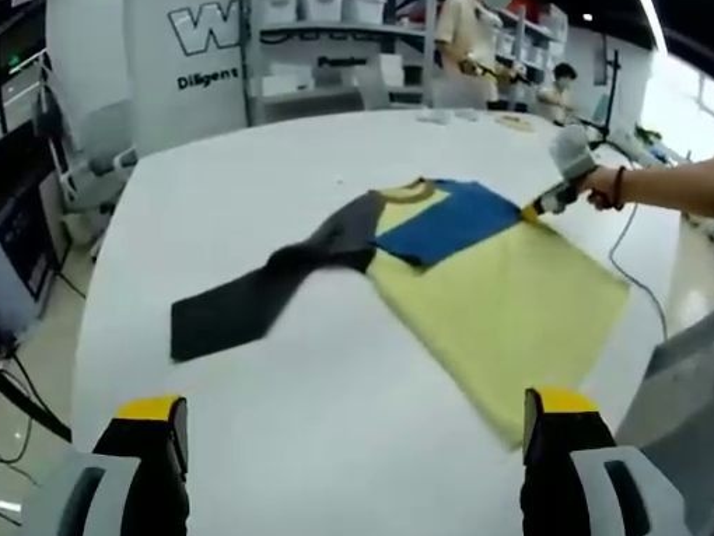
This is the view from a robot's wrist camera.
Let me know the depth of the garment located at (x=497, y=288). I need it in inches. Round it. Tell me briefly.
About 13 inches from the camera.
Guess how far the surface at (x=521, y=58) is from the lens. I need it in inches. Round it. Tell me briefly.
Somewhere near 100 inches.
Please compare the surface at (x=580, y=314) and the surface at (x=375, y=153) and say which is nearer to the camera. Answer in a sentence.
The surface at (x=580, y=314) is closest.
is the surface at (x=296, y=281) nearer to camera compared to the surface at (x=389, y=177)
Yep.
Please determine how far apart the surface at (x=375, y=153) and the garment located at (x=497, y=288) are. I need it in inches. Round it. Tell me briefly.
About 19 inches, straight-line.
